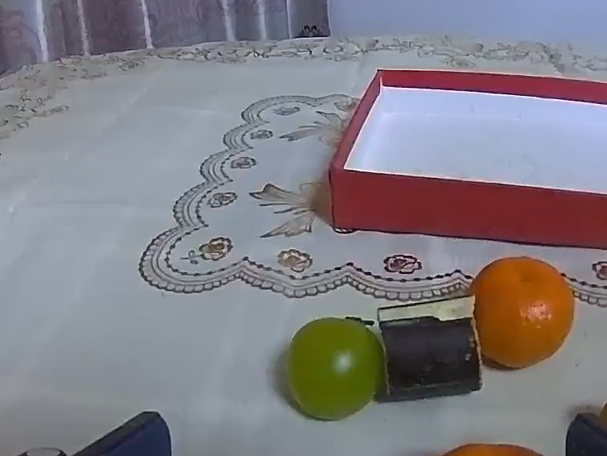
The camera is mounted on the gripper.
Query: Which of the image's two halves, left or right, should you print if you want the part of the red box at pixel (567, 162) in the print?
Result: right
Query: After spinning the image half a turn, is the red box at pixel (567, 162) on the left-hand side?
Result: yes
